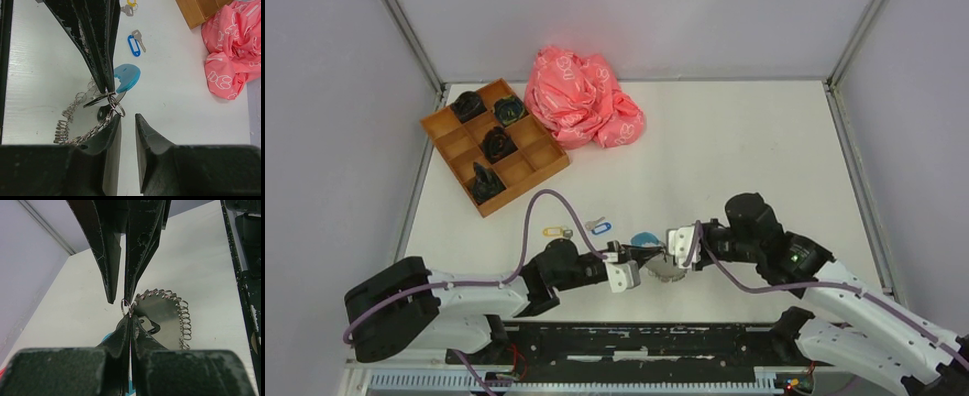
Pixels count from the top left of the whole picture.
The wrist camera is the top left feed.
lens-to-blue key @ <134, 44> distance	35.0 centimeters.
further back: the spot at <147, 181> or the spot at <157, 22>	The spot at <157, 22>.
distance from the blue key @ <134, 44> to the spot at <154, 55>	5.7 centimeters.
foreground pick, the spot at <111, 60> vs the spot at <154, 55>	The spot at <111, 60>.
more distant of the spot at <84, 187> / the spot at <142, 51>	The spot at <142, 51>.
